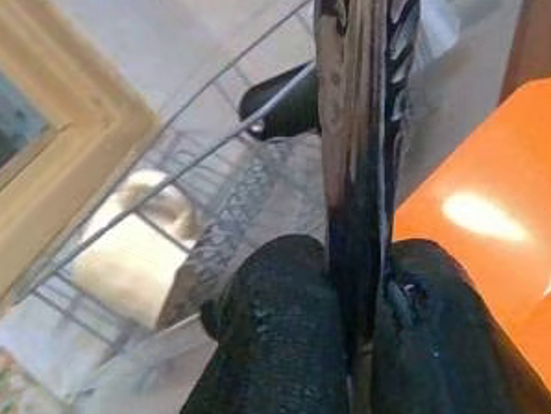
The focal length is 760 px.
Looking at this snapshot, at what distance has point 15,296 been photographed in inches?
21.91

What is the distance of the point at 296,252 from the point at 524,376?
0.106ft

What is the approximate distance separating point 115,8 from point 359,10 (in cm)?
71.9

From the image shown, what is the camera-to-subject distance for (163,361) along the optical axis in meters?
0.486

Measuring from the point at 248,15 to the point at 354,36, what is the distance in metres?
0.760

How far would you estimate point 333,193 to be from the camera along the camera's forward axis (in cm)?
8.7

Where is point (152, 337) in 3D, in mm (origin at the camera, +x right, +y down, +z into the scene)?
(-85, 90, 510)

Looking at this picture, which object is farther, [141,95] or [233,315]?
[141,95]

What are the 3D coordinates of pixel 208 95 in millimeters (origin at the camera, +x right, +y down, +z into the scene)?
(-70, -114, 768)

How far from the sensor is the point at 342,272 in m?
0.087

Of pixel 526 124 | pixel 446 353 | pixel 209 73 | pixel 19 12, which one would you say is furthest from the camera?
pixel 209 73

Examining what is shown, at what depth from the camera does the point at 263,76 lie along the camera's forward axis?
0.758 m

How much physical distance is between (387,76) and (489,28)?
549 mm

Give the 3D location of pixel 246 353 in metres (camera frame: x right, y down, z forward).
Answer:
(-0.003, 0.014, 0.070)

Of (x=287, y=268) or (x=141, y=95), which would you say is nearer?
(x=287, y=268)

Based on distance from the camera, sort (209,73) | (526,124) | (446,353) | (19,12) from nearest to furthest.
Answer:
(446,353) < (526,124) < (19,12) < (209,73)

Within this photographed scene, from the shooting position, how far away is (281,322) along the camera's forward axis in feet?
0.242

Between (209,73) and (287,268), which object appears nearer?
(287,268)

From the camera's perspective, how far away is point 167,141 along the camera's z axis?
2.405 feet

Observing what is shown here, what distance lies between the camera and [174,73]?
78.7cm

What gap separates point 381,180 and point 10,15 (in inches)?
27.15

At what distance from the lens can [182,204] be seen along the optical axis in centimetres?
50.5

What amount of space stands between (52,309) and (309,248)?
500 mm
